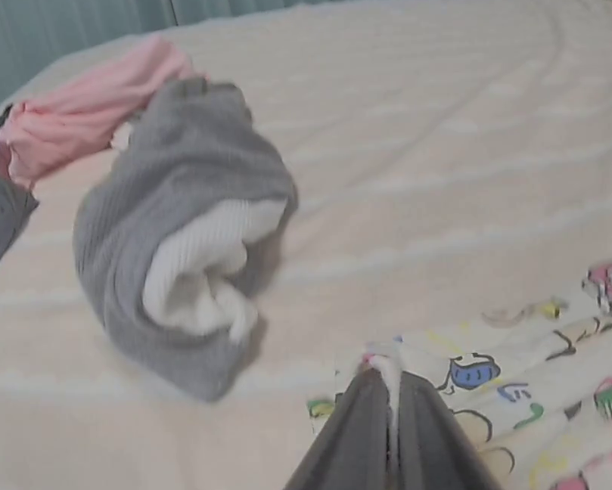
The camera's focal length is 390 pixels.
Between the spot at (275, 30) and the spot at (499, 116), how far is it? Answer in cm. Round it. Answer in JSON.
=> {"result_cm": 65}
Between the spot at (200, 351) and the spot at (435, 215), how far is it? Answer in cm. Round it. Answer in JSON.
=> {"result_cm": 18}
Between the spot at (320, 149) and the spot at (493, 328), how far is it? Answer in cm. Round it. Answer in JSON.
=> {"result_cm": 27}
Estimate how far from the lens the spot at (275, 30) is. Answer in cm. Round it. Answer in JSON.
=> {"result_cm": 83}
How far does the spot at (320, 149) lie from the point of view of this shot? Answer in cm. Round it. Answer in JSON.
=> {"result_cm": 39}
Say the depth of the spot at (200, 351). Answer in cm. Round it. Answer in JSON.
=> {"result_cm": 21}
